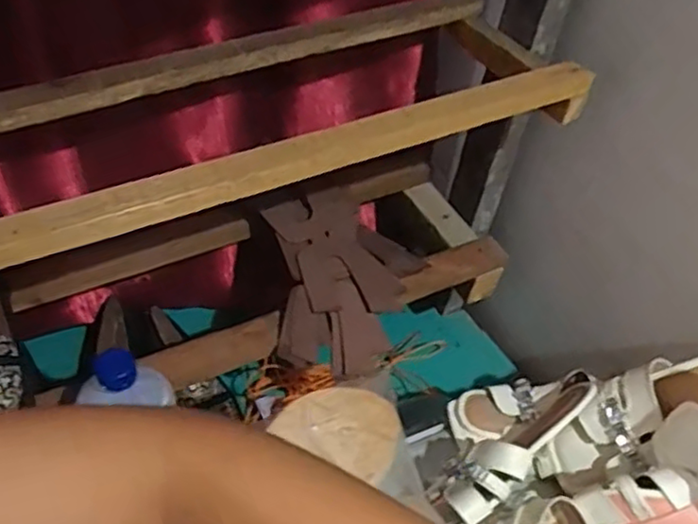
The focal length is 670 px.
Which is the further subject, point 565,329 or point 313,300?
point 565,329

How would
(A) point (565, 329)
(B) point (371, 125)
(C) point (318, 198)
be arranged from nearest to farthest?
(B) point (371, 125), (C) point (318, 198), (A) point (565, 329)

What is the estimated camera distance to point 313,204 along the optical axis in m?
0.78

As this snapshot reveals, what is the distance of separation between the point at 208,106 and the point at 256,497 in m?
0.55

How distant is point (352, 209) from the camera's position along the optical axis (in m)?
0.77

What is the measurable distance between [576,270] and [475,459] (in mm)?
348

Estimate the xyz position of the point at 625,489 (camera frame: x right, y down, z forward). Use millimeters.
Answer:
(235, 193, 587)

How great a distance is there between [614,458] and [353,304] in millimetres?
291

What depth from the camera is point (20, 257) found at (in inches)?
17.05

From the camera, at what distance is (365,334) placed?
733 mm

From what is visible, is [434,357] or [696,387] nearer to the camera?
[696,387]

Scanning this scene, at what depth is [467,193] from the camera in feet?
2.84

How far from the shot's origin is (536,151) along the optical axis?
81.4 cm

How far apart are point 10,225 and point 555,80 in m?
0.48

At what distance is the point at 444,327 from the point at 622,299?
267mm

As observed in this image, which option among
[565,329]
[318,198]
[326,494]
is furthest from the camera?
[565,329]

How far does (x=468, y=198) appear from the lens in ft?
2.84

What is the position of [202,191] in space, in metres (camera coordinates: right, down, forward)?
(-0.108, -0.052, 0.487)

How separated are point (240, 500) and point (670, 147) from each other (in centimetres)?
58.4

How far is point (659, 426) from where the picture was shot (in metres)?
0.63

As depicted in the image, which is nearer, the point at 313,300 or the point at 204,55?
the point at 204,55

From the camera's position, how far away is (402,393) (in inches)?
35.90

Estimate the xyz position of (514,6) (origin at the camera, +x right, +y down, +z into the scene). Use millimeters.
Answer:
(172, -267, 712)
